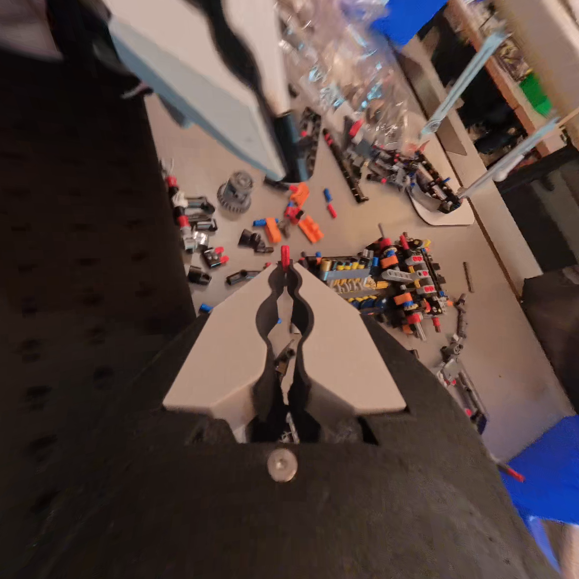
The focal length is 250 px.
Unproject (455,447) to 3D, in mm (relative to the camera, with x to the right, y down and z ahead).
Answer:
(37, 35, 57)

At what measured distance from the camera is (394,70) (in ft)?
1.635

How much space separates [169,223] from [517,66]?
2244 mm

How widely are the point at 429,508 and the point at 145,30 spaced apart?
133 millimetres

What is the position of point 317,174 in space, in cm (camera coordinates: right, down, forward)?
(3.1, -12.8, 28.4)

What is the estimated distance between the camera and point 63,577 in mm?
36

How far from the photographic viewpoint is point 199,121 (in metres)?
0.091

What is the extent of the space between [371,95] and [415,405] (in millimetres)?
379

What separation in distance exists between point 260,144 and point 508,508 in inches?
4.58

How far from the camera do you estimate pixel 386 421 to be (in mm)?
61

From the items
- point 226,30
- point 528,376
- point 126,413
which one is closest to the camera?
point 126,413

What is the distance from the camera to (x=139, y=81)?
0.187 m

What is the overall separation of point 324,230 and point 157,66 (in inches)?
7.81

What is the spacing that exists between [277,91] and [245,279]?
0.126 m

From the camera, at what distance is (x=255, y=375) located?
0.071 metres

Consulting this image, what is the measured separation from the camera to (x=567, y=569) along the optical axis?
0.197 meters

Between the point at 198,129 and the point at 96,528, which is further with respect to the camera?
the point at 198,129

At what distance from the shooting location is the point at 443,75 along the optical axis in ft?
5.884

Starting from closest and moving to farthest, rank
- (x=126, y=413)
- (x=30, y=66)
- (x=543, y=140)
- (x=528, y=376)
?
(x=126, y=413)
(x=30, y=66)
(x=528, y=376)
(x=543, y=140)

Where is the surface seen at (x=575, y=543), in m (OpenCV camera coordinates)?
(0.226, 0.201, 0.205)

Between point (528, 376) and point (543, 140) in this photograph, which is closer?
point (528, 376)

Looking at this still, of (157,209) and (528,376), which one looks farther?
(528,376)

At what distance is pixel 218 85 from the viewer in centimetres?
8.1
